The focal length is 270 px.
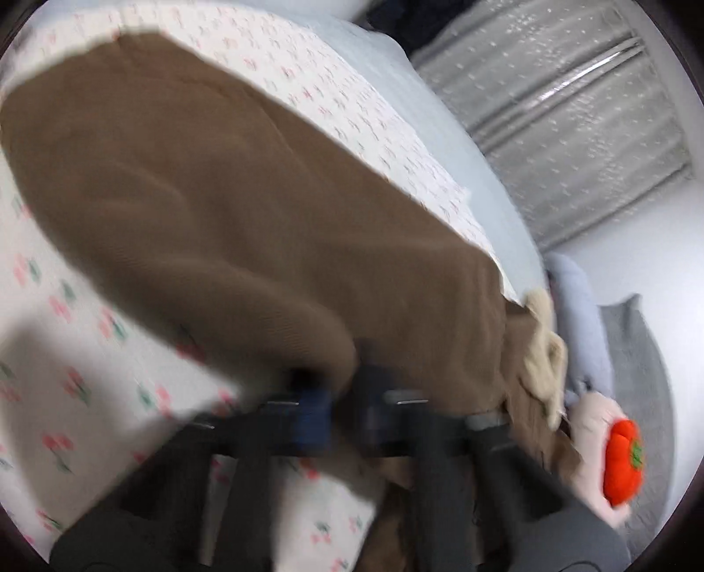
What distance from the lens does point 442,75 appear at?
1508 mm

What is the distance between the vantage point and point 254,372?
0.297 feet

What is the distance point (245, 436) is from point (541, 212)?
7.563 feet

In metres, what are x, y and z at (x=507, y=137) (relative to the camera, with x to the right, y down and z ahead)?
(1.214, -1.071, 1.515)

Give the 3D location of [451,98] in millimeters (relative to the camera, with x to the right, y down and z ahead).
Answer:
(822, -1394, 1586)

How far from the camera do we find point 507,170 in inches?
65.01

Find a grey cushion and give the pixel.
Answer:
(639, 351)

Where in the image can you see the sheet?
[66,351]

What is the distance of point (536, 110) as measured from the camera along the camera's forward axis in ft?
4.162

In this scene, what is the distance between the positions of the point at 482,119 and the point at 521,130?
312 mm

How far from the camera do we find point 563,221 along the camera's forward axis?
156.3cm

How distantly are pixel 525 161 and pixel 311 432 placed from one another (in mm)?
2211

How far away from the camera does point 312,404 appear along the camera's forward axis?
0.077 metres

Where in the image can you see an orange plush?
(623, 457)

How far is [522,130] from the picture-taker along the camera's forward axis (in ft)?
4.641

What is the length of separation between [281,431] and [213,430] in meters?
0.020

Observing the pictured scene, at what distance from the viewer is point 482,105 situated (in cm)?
148.7
